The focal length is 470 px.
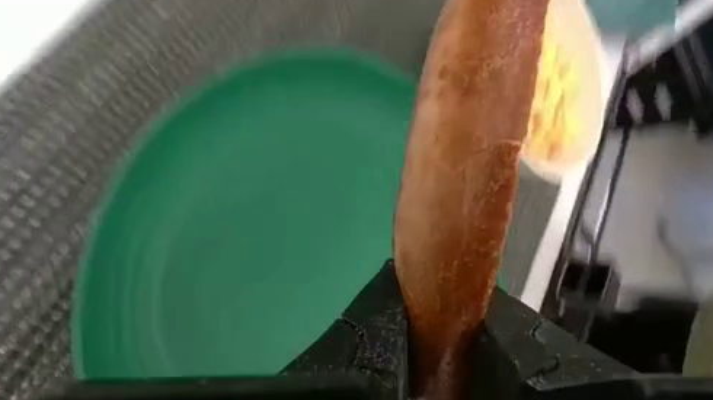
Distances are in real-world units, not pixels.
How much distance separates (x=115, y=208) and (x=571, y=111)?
12.72 inches

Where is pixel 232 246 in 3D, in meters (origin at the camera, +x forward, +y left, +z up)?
(0.240, 0.062, -0.023)

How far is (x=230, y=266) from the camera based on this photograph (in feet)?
0.788

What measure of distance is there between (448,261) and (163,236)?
17.2 cm

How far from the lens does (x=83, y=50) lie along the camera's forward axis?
0.215 metres

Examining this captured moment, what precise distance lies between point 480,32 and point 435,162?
0.021 meters

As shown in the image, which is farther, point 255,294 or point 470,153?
point 255,294

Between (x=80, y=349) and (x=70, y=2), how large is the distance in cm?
14.9

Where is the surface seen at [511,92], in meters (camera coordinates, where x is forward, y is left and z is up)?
(0.070, -0.024, 0.016)

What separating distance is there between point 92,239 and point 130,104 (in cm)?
6.6

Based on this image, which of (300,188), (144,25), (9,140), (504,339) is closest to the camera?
(504,339)

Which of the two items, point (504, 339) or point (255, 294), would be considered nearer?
point (504, 339)

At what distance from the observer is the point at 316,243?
27.6 cm

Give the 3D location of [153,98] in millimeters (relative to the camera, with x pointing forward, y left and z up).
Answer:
(232, 97, 49)

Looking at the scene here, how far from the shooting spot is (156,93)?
0.233 m

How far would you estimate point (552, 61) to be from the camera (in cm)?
35.3

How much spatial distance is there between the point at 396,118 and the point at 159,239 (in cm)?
15.6

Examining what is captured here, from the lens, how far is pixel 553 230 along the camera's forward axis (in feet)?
1.484

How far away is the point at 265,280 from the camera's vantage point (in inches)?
10.01

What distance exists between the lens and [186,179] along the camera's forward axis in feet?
0.734

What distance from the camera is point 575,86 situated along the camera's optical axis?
1.209ft

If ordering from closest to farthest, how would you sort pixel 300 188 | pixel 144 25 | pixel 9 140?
pixel 9 140, pixel 144 25, pixel 300 188

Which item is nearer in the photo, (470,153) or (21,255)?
(470,153)
